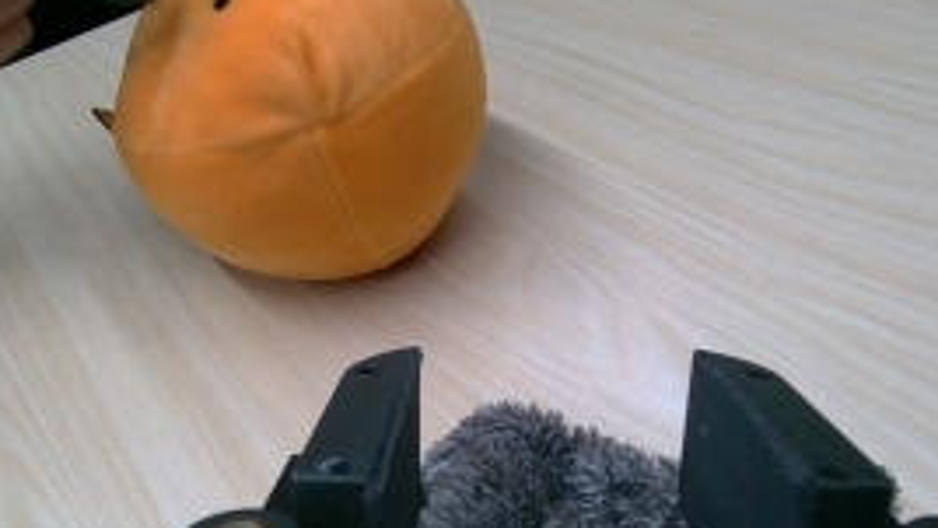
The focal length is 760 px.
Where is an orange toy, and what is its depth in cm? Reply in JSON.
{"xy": [302, 113], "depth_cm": 21.0}
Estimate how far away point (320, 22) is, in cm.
21.0
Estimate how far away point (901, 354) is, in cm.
20.9
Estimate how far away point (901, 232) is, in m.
0.243
